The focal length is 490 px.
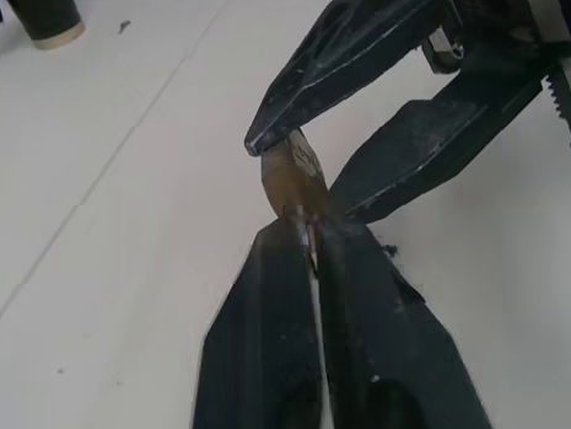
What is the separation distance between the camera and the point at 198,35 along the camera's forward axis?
47.8 cm

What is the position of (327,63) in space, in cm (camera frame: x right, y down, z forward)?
(0.9, -3.2, 10.1)

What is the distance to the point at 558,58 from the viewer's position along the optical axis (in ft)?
0.380

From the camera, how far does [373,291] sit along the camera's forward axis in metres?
0.071

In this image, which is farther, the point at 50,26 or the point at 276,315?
the point at 50,26

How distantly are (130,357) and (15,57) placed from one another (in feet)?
1.515

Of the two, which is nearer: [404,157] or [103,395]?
[404,157]

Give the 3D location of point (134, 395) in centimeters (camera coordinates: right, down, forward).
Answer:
(-6.8, 8.2, 22.0)

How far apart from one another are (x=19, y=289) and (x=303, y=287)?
264mm

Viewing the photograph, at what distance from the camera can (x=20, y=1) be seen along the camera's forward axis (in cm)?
48.8

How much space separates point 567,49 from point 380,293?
84mm

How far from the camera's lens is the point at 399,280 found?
0.242 feet

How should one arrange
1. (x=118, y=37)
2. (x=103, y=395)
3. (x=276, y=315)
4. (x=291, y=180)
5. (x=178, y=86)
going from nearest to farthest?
(x=276, y=315) < (x=291, y=180) < (x=103, y=395) < (x=178, y=86) < (x=118, y=37)

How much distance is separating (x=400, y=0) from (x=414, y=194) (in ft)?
0.144

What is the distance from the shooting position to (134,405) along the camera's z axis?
0.712 feet

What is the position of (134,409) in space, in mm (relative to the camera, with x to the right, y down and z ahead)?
(-67, 86, 215)

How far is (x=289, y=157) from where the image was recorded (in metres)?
0.104

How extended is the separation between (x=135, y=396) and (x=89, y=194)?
0.526ft

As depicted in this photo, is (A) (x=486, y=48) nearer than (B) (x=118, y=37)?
Yes

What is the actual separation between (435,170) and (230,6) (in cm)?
46.1

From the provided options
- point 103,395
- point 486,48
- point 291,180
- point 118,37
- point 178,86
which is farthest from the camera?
point 118,37

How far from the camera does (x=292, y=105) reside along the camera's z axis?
0.338 ft

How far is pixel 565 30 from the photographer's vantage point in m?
0.110
